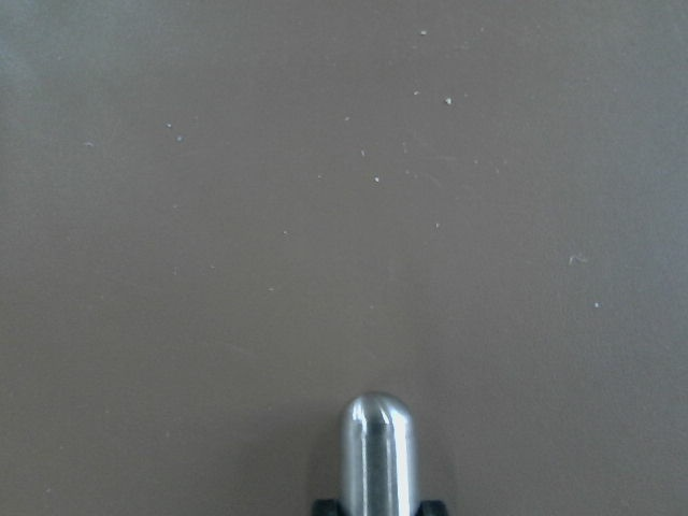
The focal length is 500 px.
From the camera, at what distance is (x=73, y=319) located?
0.179 m

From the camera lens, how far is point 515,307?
6.80 inches

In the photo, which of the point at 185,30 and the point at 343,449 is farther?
the point at 185,30

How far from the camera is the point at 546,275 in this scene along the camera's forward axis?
0.573 feet

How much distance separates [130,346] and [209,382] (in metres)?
0.031

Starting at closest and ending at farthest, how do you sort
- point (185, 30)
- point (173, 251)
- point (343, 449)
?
point (343, 449) < point (173, 251) < point (185, 30)

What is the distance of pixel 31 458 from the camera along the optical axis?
0.169 m

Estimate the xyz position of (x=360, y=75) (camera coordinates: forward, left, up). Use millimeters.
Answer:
(196, -6, 72)

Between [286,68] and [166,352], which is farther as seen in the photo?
[286,68]

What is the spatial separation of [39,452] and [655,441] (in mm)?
205

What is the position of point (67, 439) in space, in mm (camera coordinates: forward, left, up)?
(170, 94, -61)

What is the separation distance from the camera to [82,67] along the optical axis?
0.203m

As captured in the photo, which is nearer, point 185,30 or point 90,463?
point 90,463

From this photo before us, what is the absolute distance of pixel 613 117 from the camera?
187mm

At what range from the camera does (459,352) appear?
0.170 meters

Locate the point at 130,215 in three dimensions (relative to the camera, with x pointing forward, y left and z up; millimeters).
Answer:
(187, 80, 17)

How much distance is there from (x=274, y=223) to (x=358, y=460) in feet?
0.284

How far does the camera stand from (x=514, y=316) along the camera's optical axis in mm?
172

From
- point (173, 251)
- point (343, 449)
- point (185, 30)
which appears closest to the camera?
point (343, 449)

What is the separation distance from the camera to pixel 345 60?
0.197m

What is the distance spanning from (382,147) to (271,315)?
0.245ft

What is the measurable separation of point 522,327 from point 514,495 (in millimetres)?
54

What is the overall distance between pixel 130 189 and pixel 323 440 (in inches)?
4.57
